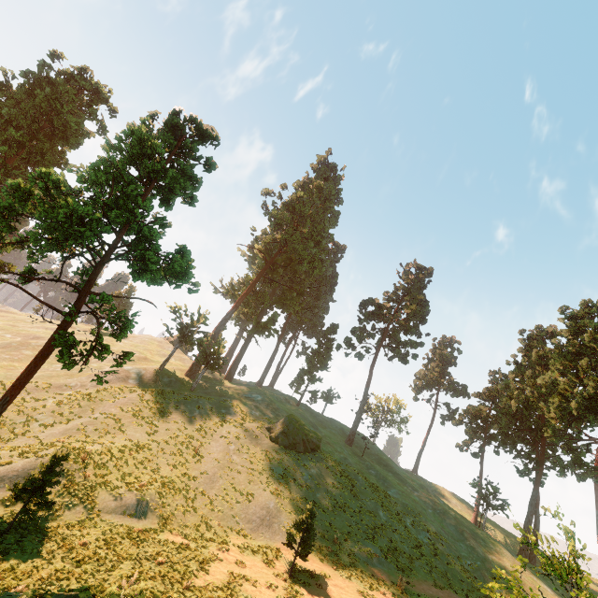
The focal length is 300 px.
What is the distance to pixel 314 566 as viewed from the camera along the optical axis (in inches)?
765

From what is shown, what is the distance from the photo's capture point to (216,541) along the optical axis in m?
18.5

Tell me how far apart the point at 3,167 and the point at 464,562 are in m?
53.8

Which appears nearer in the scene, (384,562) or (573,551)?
(573,551)

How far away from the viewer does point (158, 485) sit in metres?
20.3

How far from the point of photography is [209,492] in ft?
73.2

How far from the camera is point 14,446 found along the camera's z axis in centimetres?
2081

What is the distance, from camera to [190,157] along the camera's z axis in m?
18.0

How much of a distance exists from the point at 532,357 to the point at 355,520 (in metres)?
34.1

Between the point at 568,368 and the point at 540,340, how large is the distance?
1627cm

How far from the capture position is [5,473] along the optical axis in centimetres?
1650

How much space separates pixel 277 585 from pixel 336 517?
12.0 meters

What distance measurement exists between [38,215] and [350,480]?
3384 cm

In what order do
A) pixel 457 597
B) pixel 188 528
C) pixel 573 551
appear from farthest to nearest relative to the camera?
pixel 457 597, pixel 188 528, pixel 573 551

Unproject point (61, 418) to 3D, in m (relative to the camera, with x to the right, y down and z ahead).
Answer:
(-20.40, 10.22, 25.66)

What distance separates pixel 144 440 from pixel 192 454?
4096mm

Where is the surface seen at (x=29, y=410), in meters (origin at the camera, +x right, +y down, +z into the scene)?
(-22.91, 9.49, 25.41)

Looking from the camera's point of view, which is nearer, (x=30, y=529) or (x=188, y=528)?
(x=30, y=529)

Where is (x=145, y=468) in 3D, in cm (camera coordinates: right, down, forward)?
(-1118, 1234, 2175)

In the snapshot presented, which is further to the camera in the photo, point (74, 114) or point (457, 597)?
point (74, 114)

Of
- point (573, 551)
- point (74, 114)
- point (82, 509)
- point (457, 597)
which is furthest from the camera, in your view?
point (74, 114)

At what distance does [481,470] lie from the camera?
1768 inches

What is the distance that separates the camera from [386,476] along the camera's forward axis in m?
37.6
